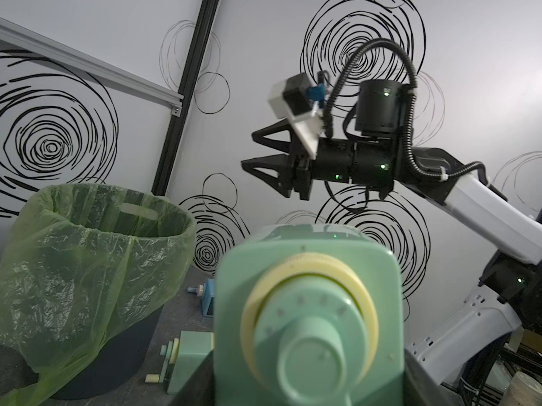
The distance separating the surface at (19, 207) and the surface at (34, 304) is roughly 40.9 centimeters.
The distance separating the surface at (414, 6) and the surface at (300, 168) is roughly 60.5 centimeters.
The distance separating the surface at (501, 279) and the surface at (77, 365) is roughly 59.5 centimeters.
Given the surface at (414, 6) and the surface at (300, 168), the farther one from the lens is the surface at (414, 6).
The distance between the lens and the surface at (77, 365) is 36.2 centimeters.
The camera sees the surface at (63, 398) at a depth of 42.4 centimeters.
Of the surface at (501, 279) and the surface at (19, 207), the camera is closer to the surface at (501, 279).
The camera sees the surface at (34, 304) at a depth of 32.5 centimeters.
